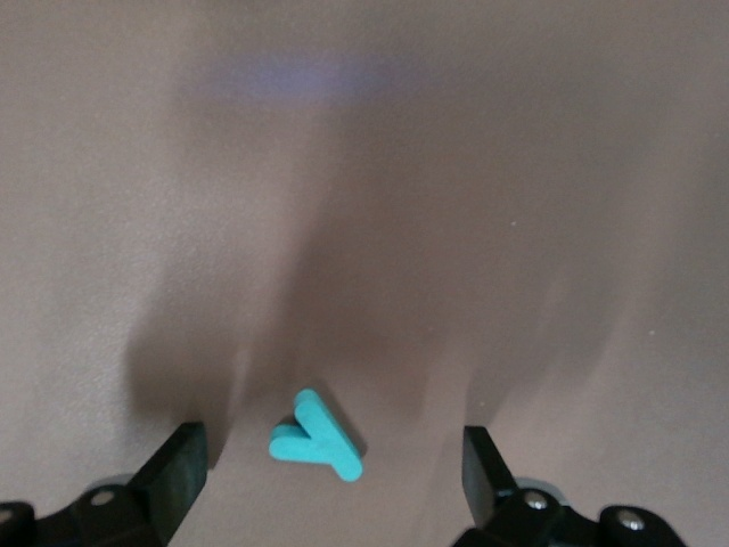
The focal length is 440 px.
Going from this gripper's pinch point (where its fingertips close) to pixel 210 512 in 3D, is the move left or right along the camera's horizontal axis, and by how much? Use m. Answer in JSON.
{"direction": "left", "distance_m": 0.044}

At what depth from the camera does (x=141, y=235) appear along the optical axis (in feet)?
0.425

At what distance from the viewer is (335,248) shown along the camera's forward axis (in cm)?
13.9

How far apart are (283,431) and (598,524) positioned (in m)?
0.093

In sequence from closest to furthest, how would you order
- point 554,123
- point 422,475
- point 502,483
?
point 502,483
point 554,123
point 422,475

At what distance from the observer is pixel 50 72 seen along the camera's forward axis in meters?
0.118

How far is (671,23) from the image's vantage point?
0.138 m

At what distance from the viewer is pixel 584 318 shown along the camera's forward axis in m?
0.156

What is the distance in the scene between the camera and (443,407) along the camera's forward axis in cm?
15.6

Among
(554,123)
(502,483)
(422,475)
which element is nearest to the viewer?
(502,483)

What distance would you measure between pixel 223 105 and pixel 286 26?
2.8 centimetres

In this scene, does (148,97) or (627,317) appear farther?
(627,317)

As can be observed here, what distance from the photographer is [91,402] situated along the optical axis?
13.8 cm

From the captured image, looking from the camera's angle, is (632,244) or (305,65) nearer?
(305,65)

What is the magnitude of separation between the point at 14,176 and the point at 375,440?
13.7 cm

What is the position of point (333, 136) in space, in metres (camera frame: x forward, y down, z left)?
(0.131, -0.041, 0.010)

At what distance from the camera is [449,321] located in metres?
0.149

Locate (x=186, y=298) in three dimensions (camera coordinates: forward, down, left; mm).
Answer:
(135, 7, 56)

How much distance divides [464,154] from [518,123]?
0.79 inches

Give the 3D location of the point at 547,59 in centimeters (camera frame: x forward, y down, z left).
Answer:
(13.5, -6.7, -5.6)

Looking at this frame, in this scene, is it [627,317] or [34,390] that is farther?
[627,317]

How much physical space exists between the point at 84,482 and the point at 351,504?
8.9 centimetres

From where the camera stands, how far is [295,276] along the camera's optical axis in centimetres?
13.9

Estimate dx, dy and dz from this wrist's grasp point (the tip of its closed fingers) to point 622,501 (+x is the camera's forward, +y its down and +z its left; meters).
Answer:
(0.013, 0.032, -0.114)

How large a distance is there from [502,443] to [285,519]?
0.083 m

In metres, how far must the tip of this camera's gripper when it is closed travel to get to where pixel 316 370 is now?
0.034

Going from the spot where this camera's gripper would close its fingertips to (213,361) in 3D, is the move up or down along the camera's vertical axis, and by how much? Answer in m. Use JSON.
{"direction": "up", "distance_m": 0.032}
